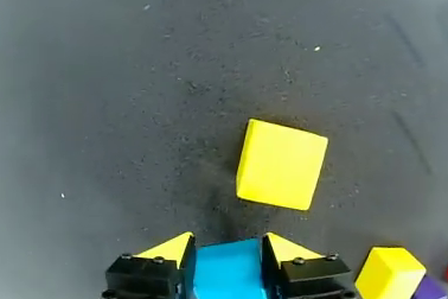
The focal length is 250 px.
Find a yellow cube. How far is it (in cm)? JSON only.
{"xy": [281, 157], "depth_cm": 9.2}
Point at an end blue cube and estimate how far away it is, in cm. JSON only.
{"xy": [229, 290], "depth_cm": 9.6}
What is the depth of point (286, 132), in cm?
9.1
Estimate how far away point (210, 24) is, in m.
0.113
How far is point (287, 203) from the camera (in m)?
0.094
